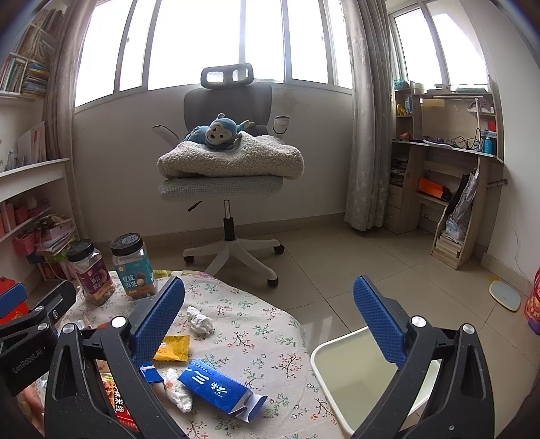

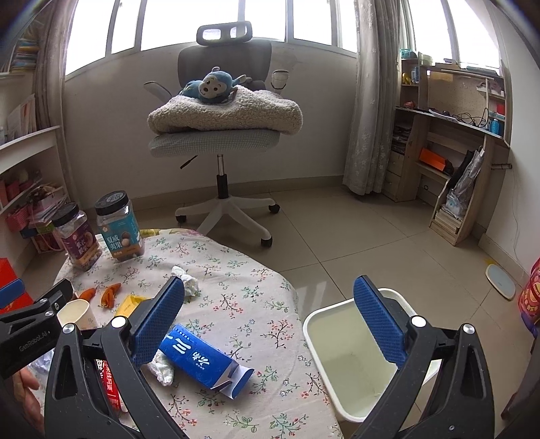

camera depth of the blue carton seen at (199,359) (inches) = 8.7
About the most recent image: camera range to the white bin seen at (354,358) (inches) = 14.9
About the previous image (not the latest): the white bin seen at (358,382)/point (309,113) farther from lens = point (309,113)
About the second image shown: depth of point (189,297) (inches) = 14.3
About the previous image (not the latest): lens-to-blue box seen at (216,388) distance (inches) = 8.9
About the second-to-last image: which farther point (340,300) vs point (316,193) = point (316,193)
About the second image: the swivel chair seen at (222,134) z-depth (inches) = 24.5
